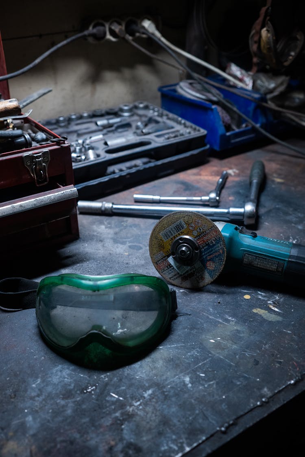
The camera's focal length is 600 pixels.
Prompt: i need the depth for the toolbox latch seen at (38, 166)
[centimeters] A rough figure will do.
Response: 96 centimeters

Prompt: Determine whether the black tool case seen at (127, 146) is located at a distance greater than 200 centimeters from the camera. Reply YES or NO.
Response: NO

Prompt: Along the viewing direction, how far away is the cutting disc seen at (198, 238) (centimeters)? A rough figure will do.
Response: 92 centimeters

